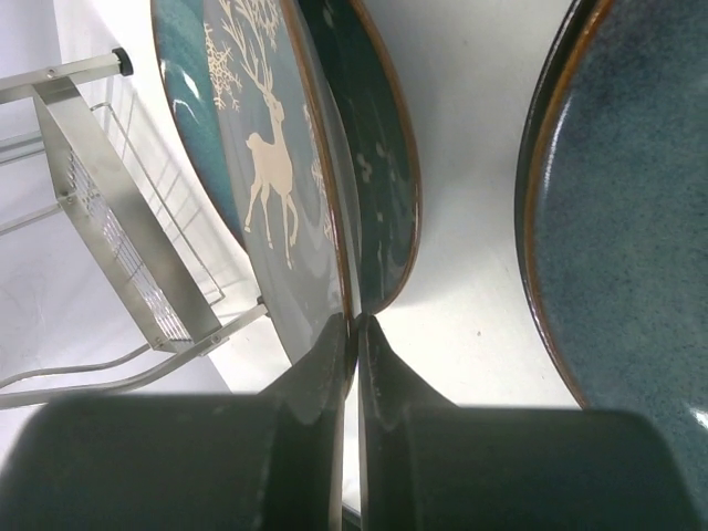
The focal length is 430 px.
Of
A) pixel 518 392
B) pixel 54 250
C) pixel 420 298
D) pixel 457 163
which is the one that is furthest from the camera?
pixel 54 250

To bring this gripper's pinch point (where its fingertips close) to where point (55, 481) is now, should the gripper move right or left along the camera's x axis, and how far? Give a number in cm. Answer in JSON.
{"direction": "left", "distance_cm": 1.9}

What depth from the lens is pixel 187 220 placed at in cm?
49.2

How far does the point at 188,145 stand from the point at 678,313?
0.290 m

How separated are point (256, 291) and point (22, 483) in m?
0.414

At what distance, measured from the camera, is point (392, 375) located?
8.8 centimetres

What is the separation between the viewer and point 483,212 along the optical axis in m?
0.184

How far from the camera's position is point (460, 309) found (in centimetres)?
22.5

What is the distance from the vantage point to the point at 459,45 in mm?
154

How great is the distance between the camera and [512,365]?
0.712 feet

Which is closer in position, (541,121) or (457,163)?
(541,121)

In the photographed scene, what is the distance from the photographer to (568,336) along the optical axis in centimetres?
13.8

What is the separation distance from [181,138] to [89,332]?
0.597 m

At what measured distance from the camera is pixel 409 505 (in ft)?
0.099

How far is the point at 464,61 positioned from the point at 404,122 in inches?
1.17

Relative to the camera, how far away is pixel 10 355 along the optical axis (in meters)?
0.687

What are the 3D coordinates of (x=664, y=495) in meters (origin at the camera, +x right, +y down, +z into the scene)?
(0.021, 0.015, 0.029)

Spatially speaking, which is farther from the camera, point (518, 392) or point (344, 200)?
point (518, 392)

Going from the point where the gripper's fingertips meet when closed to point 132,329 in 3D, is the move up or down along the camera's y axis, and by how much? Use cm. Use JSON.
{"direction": "down", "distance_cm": 8.7}

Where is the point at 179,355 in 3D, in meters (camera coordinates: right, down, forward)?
(-0.151, 0.073, 0.370)

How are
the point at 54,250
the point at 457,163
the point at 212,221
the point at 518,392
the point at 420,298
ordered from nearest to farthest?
1. the point at 457,163
2. the point at 518,392
3. the point at 420,298
4. the point at 212,221
5. the point at 54,250

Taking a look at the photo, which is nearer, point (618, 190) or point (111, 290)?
point (618, 190)

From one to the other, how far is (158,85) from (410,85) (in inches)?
11.05

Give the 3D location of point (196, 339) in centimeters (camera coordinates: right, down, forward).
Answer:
(-14.5, 6.2, 39.2)

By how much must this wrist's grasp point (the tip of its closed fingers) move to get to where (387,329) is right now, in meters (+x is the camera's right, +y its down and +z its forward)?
(0.023, 0.021, 0.137)

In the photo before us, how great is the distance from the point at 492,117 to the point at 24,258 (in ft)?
2.705

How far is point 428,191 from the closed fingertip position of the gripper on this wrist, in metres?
0.083
